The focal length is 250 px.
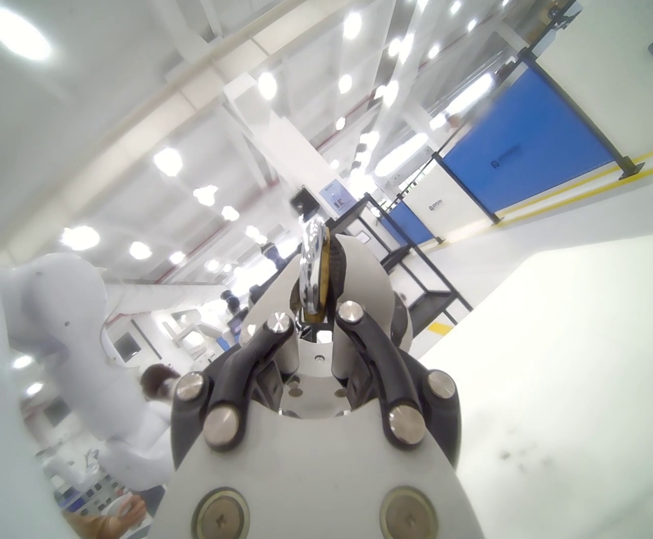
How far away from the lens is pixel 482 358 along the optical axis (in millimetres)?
423

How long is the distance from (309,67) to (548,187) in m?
3.492

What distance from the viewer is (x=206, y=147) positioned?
12.128ft

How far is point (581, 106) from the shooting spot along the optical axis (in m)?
1.518

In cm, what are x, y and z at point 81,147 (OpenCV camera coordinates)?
(-268.8, -122.8, 253.2)

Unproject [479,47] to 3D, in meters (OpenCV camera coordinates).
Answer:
(3.147, -4.244, 4.610)

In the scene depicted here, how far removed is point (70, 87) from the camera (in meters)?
2.043

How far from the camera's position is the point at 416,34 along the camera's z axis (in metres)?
3.697

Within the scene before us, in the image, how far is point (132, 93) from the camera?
251.8cm

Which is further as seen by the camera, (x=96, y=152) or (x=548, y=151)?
(x=96, y=152)

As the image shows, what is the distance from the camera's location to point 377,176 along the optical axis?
563.3 cm

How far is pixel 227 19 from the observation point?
262.3cm

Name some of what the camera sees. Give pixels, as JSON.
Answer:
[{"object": "padlock", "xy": [312, 271]}]

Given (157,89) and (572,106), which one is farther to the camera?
(157,89)

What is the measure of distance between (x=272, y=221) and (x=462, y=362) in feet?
17.699

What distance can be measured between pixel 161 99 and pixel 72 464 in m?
5.351

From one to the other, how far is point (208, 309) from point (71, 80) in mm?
4564
